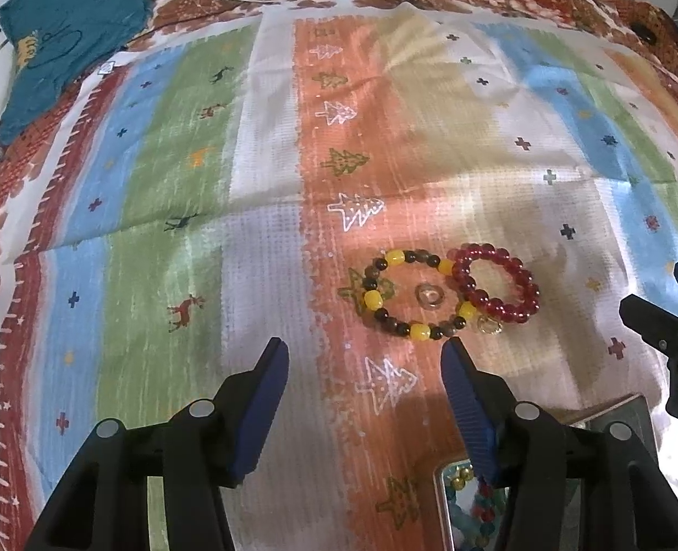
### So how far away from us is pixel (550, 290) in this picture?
~23.3cm

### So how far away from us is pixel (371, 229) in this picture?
~25.7cm

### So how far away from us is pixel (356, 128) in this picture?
~31.2cm

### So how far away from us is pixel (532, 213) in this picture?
~26.3cm

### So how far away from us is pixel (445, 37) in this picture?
~38.8cm

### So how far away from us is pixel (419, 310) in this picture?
~23.5cm

